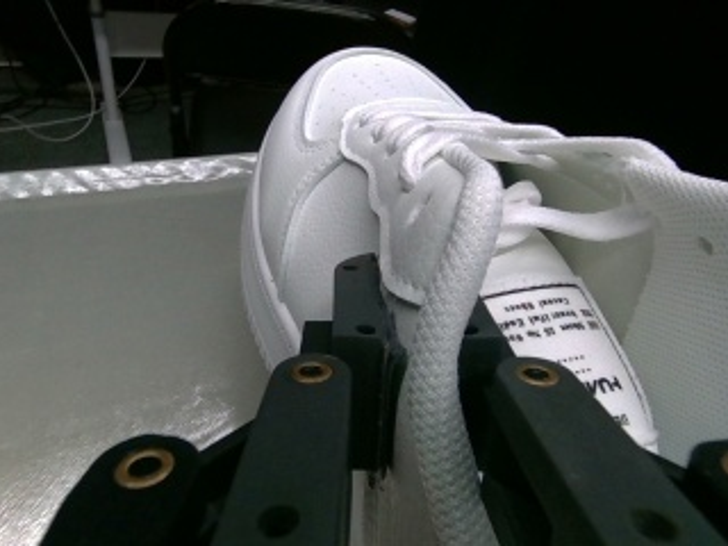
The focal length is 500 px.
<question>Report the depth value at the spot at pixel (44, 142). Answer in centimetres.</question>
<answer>Approx. 163.5 centimetres.</answer>
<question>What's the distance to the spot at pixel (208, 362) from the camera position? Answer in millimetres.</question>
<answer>Approx. 206 millimetres.</answer>
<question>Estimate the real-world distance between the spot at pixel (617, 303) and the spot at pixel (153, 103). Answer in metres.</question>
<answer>Approx. 2.084 metres.</answer>
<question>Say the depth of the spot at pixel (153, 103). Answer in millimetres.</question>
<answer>Approx. 1884 millimetres.</answer>
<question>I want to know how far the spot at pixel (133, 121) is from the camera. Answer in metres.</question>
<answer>Approx. 1.776 metres.</answer>
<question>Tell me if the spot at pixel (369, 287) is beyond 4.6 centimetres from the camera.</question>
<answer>Yes.</answer>
